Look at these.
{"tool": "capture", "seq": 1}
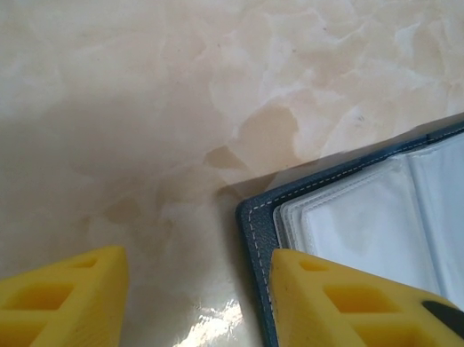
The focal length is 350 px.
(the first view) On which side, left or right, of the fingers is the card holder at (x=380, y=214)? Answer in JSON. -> {"value": "right"}
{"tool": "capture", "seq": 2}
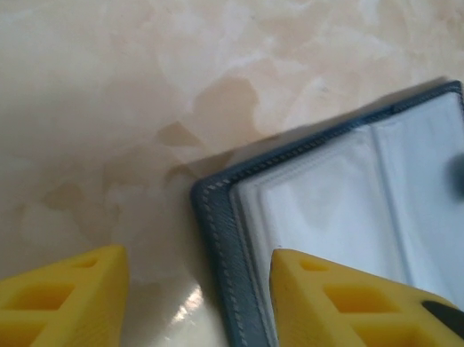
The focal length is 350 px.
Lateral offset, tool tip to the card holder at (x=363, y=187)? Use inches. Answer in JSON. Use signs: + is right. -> {"right_in": 2.4}
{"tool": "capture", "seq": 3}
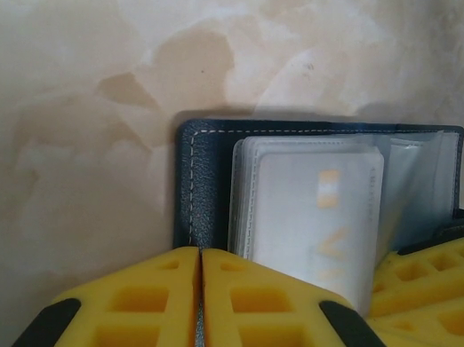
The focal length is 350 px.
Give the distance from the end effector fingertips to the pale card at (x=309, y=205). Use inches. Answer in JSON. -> {"value_in": 1.4}
